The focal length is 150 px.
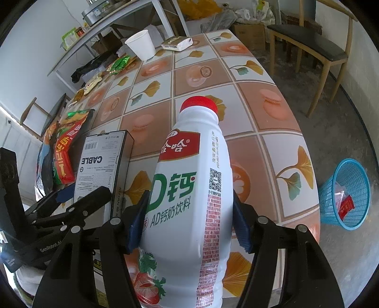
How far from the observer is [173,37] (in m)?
0.315

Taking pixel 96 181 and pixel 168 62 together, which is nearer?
pixel 96 181

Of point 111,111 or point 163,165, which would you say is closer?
point 163,165

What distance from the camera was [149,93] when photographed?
0.804ft

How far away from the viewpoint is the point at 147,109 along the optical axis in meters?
0.222

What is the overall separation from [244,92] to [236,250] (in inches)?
7.60

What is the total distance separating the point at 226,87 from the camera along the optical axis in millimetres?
194

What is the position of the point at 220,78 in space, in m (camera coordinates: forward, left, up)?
(0.208, -0.053, 0.125)

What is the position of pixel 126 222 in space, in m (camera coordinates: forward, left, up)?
(0.073, 0.036, -0.039)

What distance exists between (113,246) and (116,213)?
0.105 metres

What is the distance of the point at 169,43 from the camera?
303 millimetres

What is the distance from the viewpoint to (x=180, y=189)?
84 millimetres

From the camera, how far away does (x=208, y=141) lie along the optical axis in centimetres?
10.2

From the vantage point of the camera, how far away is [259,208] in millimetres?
114

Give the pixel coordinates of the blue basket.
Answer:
(326, 194)

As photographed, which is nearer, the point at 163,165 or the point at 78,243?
the point at 78,243

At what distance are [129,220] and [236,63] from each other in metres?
0.284

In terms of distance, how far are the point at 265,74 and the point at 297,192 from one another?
20.1 cm

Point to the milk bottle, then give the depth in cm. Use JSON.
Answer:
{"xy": [189, 189], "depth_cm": 8.2}
